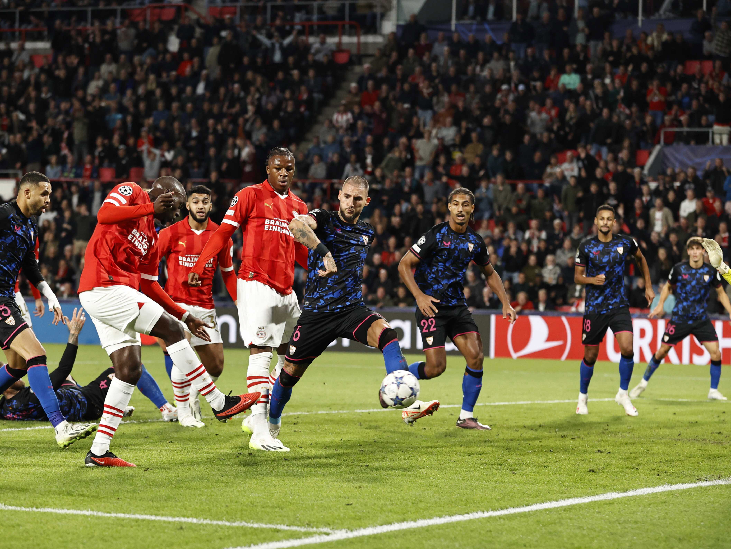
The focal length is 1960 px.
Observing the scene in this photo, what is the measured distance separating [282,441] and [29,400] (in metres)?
3.37

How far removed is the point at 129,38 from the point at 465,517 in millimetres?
51011

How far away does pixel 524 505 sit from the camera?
37.8ft

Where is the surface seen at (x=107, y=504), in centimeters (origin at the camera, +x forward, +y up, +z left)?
(1121, -131, 147)

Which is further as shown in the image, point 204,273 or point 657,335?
point 657,335

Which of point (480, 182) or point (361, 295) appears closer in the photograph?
point (361, 295)

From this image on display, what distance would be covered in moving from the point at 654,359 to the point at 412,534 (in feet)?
56.5

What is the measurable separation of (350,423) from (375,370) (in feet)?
46.0

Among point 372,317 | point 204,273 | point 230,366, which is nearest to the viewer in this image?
point 372,317

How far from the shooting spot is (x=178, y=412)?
19.1m

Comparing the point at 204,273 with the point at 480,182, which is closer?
the point at 204,273

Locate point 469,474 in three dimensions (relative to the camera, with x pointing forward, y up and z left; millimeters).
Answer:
(13752, -1397, -730)

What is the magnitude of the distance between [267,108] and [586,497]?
136 feet

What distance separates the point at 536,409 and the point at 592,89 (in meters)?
24.6

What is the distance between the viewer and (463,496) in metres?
12.0

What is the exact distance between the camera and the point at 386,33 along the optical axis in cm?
5847

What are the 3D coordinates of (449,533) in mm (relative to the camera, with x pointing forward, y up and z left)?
(9997, -1316, -430)

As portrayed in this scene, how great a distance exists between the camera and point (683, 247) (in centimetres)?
3792

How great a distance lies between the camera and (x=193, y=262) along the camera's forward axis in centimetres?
2006

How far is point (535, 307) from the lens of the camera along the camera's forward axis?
1576 inches

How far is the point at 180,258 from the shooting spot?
787 inches

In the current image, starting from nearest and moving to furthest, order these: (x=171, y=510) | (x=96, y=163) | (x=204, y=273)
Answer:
(x=171, y=510) → (x=204, y=273) → (x=96, y=163)

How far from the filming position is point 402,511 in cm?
1106
